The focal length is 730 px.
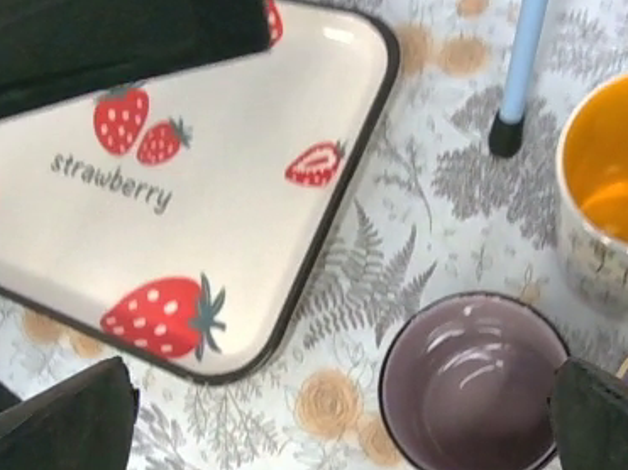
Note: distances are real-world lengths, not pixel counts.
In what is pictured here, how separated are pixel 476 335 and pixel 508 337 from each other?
0.02 metres

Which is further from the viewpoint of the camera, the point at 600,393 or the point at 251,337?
the point at 251,337

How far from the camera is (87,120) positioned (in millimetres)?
554

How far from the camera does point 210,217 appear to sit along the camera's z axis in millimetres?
492

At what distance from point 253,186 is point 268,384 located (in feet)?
0.43

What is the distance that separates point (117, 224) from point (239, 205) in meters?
0.09

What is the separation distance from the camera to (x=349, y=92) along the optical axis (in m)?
0.49

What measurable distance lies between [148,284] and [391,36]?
227 millimetres

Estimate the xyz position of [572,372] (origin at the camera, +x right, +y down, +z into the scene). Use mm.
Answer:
(48, 26, 133)

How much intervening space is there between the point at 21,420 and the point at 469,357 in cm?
32.0

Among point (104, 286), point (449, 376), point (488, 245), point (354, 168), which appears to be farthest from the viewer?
point (104, 286)

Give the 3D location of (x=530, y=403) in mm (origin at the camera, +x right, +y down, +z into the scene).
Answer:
(118, 91, 387)

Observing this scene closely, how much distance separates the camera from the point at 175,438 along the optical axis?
450 mm

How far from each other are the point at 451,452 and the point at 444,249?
0.12 metres

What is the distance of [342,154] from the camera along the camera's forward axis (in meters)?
0.47

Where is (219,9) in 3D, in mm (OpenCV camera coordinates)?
(-15, -35, 117)

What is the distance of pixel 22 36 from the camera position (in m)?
0.11

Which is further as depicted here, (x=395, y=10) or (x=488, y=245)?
(x=395, y=10)

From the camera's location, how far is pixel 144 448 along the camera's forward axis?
0.45 m

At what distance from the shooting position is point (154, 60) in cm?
11.6

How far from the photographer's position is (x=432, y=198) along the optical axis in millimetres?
451

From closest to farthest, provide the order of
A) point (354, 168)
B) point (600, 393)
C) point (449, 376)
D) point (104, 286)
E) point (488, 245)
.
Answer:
point (600, 393) < point (449, 376) < point (488, 245) < point (354, 168) < point (104, 286)

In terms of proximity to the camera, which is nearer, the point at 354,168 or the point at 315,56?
the point at 354,168
